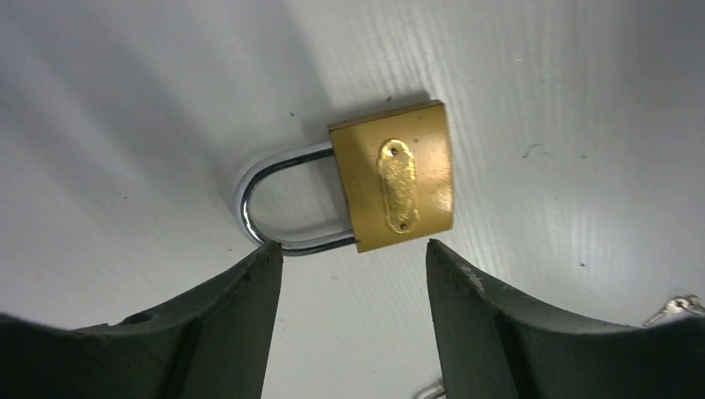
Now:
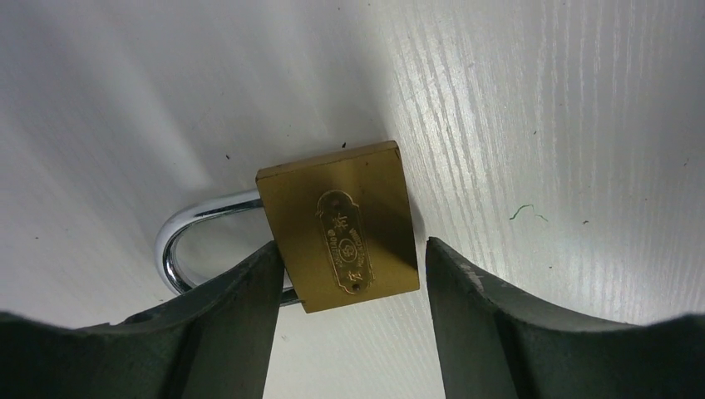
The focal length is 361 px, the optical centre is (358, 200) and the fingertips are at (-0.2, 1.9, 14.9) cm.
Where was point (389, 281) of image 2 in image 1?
[429, 222]
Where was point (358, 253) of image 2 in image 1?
[409, 194]
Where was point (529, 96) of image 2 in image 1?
[538, 49]
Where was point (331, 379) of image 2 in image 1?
[376, 314]
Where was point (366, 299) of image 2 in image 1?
[410, 238]
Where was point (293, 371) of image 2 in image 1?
[343, 308]
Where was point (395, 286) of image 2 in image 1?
[434, 226]
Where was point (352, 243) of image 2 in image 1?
[405, 186]
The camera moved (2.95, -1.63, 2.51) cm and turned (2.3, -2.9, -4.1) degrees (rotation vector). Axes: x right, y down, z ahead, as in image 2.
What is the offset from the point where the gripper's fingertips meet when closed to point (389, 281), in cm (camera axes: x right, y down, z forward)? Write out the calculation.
Match in image 1: (429, 222)
Lens distortion: small
Corrected for the turn = (429, 222) rotated by (-2.3, 2.9, 4.1) degrees = (446, 243)
Parallax in x = 446 − 389 = 57 px
Pixels from centre = 446 − 358 = 88 px
Depth = (focal length × move right − pixels from centre × move ahead) ÷ parallax = (361 × 2.95 − 88 × 2.51) ÷ 57 = (1064.95 − 220.88) ÷ 57 = 844.07 ÷ 57 = 14.8 cm
Right of the camera = (x − centre x) × depth ÷ focal length = (389 − 358) × 14.8 ÷ 361 = 1.3 cm
Down from the camera = (y − centre y) × depth ÷ focal length = (281 − 200) × 14.8 ÷ 361 = 3.3 cm
Offset = (right, down, depth) − fingertips = (1.3, 3.3, 14.8) − (-0.2, 1.9, 14.9) = (1.5, 1.4, -0.1) cm
Is that point where the fingertips would close? yes
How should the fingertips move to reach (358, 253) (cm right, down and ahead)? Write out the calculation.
Match in image 1: (409, 194)
Lens distortion: small
Corrected for the turn = (409, 194) rotated by (-2.3, 2.9, 4.1) degrees = (428, 213)
Parallax in x = 428 − 358 = 70 px
Pixels from centre = 428 − 358 = 70 px
Depth = (focal length × move right − pixels from centre × move ahead) ÷ parallax = (361 × 2.95 − 70 × 2.51) ÷ 70 = (1064.95 − 175.7) ÷ 70 = 889.25 ÷ 70 = 12.7 cm
Right of the camera = (x − centre x) × depth ÷ focal length = (358 − 358) × 12.7 ÷ 361 = 0.0 cm
Down from the camera = (y − centre y) × depth ÷ focal length = (253 − 200) × 12.7 ÷ 361 = 1.9 cm
Offset = (right, down, depth) − fingertips = (0.0, 1.9, 12.7) − (-0.2, 1.9, 14.9) = (0.2, 0.0, -2.2) cm
Is that point where the fingertips would close? no
